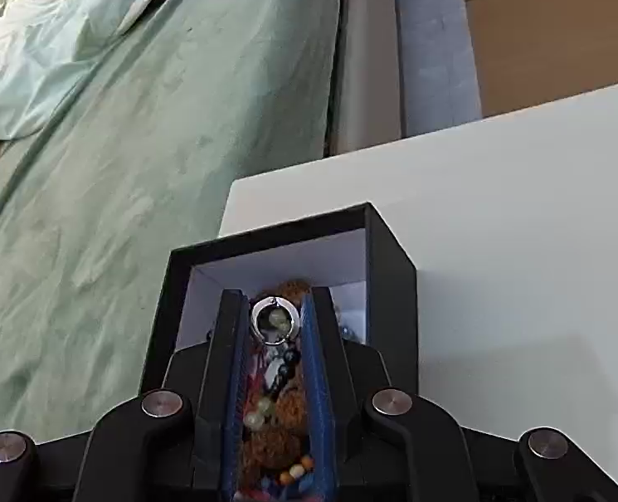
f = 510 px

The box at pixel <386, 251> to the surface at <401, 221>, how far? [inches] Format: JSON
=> {"value_in": 2.5}
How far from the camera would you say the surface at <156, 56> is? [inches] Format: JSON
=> {"value_in": 21.1}
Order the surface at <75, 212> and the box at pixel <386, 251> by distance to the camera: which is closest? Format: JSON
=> {"value": "box at pixel <386, 251>"}
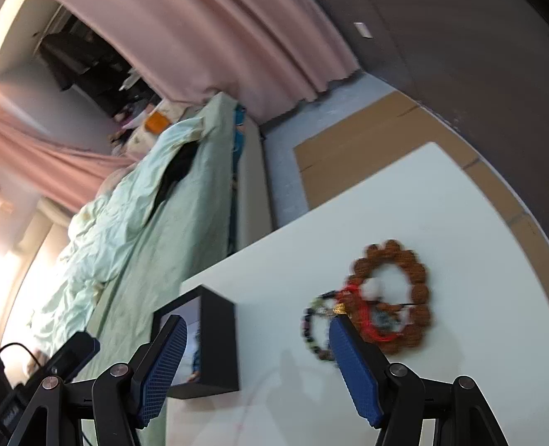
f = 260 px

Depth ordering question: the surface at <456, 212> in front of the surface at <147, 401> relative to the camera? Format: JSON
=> {"value": false}
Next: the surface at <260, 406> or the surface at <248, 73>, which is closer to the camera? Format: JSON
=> {"value": "surface at <260, 406>"}
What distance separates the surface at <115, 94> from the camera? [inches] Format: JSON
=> {"value_in": 67.0}
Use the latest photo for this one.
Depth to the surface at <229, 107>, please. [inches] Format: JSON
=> {"value_in": 50.4}
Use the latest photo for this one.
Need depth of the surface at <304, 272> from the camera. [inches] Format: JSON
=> {"value_in": 10.7}
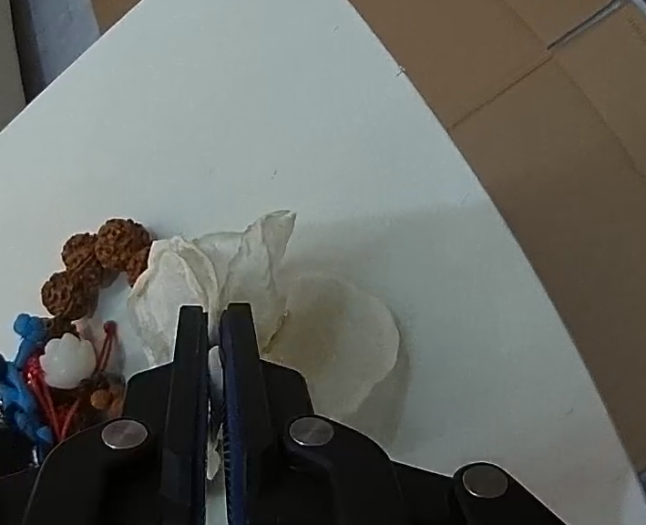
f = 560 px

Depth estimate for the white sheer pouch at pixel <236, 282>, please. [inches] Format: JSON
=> {"value_in": 4.8}
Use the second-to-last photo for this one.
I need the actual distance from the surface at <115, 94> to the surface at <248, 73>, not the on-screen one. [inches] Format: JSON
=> {"value_in": 50.0}
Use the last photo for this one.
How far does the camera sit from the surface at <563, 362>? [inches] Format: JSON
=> {"value_in": 5.3}
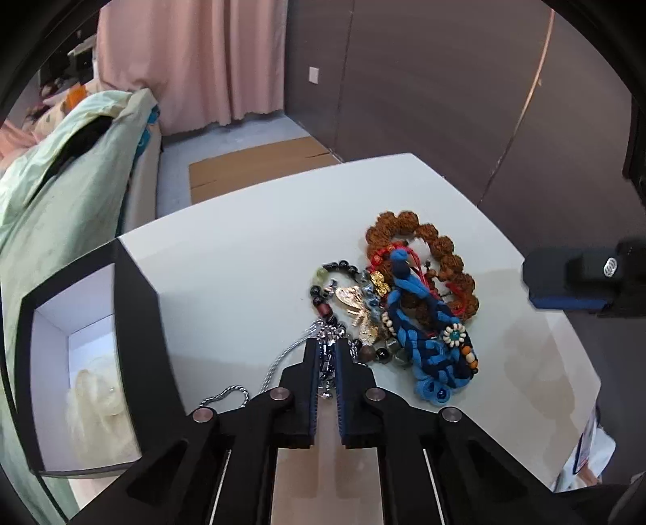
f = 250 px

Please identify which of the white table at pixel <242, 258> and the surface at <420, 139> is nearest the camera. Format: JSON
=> {"value": "white table at pixel <242, 258>"}
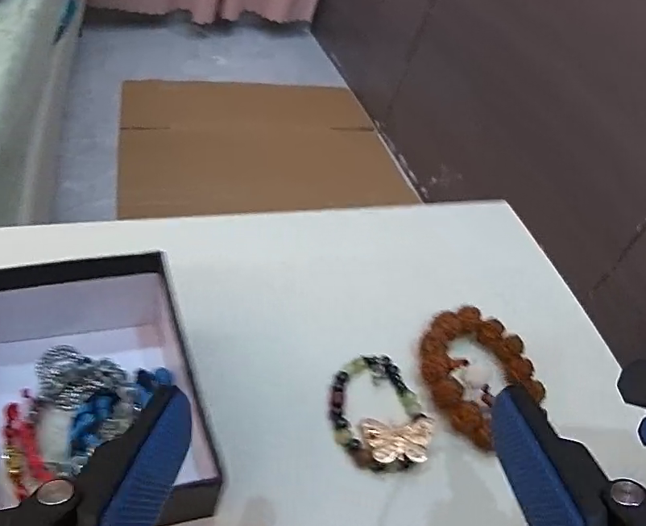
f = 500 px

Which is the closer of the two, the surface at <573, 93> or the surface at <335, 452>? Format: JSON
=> {"value": "surface at <335, 452>"}
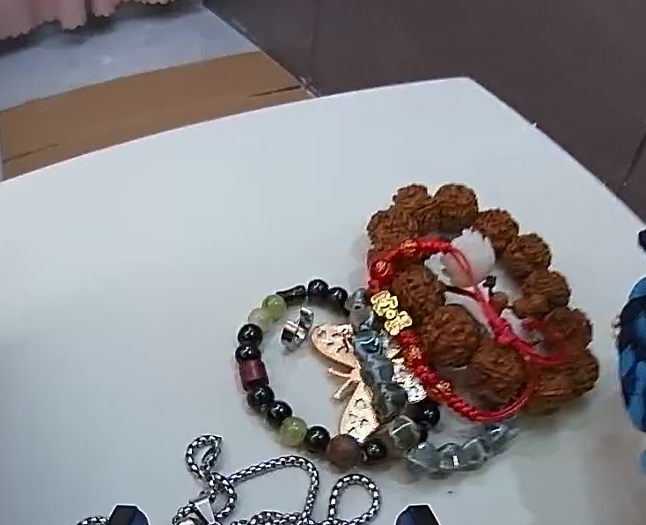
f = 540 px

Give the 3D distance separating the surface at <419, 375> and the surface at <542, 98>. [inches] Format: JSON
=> {"value_in": 25.4}
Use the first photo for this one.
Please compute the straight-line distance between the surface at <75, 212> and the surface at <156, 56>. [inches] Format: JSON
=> {"value_in": 8.5}
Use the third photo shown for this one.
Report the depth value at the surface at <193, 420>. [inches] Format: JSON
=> {"value_in": 3.3}
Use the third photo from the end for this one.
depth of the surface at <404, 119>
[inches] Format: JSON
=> {"value_in": 25.0}
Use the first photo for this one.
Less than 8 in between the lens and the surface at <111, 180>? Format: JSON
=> {"value": false}
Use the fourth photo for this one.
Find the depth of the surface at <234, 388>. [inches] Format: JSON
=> {"value_in": 4.8}
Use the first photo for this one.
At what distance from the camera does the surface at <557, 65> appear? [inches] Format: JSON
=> {"value_in": 30.7}
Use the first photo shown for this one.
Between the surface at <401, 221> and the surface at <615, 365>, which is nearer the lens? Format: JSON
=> {"value": "surface at <615, 365>"}
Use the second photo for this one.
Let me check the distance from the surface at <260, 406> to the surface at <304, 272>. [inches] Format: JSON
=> {"value_in": 5.8}
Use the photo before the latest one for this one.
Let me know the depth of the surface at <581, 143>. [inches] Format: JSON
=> {"value_in": 28.2}
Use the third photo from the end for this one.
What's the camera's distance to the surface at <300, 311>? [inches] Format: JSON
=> {"value_in": 5.9}
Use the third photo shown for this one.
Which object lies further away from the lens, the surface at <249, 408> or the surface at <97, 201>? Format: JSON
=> {"value": "surface at <97, 201>"}
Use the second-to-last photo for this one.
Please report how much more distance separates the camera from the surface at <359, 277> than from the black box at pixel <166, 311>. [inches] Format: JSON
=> {"value_in": 4.3}
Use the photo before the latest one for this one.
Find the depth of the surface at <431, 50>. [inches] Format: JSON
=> {"value_in": 41.9}
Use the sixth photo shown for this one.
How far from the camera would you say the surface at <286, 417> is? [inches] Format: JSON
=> {"value_in": 5.8}
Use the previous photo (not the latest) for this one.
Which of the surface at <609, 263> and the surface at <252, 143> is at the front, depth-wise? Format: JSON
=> {"value": "surface at <609, 263>"}
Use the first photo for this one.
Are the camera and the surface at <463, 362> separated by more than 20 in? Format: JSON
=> {"value": false}
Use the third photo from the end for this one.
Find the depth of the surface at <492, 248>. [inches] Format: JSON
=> {"value_in": 7.6}
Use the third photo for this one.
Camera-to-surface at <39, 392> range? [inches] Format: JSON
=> {"value_in": 6.5}
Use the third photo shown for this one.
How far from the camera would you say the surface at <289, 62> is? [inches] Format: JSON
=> {"value_in": 7.3}
